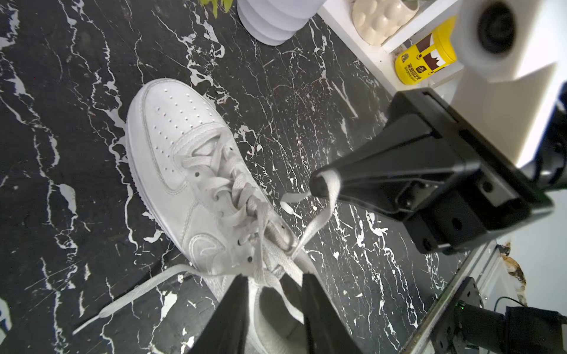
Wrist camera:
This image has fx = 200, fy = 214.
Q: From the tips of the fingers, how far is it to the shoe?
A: about 9.0 cm
